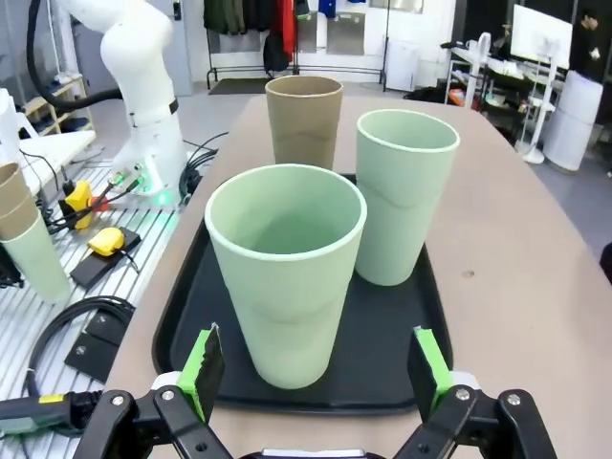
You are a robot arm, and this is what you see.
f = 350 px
Question: How far is pixel (565,340) away from pixel (191,31)?
a. 1545.1 centimeters
b. 638.1 centimeters
c. 410.1 centimeters
d. 993.0 centimeters
Answer: c

Question: Pixel (565,340) is how far from the camera?
a. 63.9 centimeters
b. 28.9 centimeters
c. 43.0 centimeters
Answer: b

Question: Ranking pixel (191,31) and pixel (443,409) by distance from the camera, which comes out farther?
a. pixel (443,409)
b. pixel (191,31)
Answer: b

Question: Tell me how far into the scene pixel (273,241) sits, measured from the camera.
a. 13.6 centimeters
b. 24.5 centimeters
Answer: b

Question: Give the depth of pixel (322,68) relative to the camera.
a. 366.7 centimeters
b. 677.8 centimeters
c. 1252.6 centimeters
Answer: a

Question: What's the distance from my viewpoint to pixel (373,438)?
a. 47.2 centimeters
b. 11.7 centimeters
c. 23.5 centimeters
Answer: c

Question: What is the distance between the camera and pixel (499,96)?
a. 240.7 centimeters
b. 147.9 centimeters
Answer: a

